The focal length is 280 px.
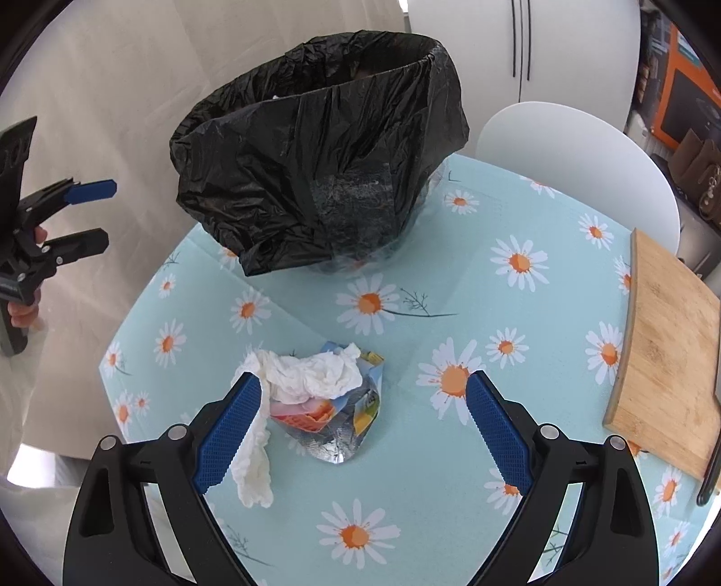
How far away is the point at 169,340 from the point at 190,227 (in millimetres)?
397

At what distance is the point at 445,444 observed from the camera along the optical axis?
0.609 ft

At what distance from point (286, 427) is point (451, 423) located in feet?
0.44

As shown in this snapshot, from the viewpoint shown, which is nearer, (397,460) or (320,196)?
(320,196)

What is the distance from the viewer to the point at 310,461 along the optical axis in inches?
7.87

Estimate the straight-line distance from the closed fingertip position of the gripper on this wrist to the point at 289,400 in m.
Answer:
0.09

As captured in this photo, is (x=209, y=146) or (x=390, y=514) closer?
(x=209, y=146)

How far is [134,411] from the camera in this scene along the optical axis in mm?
254

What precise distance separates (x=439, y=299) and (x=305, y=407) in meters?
0.15

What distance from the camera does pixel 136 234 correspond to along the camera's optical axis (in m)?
0.45

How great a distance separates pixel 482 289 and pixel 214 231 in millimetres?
224

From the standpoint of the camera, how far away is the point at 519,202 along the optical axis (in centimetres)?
27.8

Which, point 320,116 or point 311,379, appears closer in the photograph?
point 320,116

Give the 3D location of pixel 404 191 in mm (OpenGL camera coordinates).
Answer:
(27, 66, -160)

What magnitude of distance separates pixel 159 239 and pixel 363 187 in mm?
592

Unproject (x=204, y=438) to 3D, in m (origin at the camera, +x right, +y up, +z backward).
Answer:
(-0.046, -0.041, -0.066)

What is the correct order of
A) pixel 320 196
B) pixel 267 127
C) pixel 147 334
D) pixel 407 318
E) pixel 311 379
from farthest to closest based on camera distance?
pixel 147 334 > pixel 407 318 > pixel 311 379 > pixel 320 196 > pixel 267 127

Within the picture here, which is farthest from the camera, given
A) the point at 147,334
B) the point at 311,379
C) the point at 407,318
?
the point at 147,334

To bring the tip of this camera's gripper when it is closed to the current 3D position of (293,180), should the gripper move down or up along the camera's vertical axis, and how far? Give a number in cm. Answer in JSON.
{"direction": "up", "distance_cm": 10.2}

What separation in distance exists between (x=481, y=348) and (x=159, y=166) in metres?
0.66

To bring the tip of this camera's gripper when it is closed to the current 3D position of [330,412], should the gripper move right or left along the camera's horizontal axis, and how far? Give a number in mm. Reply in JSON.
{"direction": "left", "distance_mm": 21}

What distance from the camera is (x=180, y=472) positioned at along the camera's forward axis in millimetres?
49

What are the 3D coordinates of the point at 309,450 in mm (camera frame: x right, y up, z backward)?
(-40, -120, -197)

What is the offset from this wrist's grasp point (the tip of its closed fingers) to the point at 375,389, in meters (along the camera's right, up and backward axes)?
(0.010, -0.026, -0.057)

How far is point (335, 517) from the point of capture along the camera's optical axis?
0.17m

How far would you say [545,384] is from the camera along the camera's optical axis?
0.609 feet

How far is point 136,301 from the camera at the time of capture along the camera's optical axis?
1.144 feet
